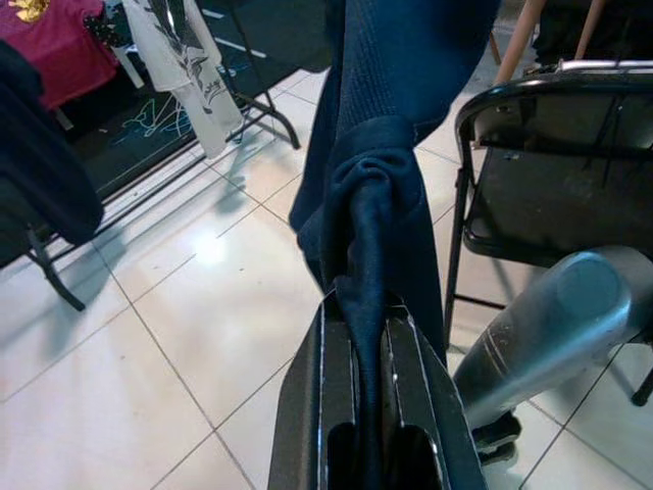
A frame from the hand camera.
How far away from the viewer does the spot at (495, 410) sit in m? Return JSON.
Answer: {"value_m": 0.518}
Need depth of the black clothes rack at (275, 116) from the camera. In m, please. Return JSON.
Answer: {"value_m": 1.514}
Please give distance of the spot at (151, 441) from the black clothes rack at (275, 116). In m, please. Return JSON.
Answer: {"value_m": 1.101}
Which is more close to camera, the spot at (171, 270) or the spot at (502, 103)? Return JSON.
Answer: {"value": "spot at (502, 103)"}
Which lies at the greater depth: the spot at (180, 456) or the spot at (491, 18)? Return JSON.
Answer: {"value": "spot at (180, 456)"}
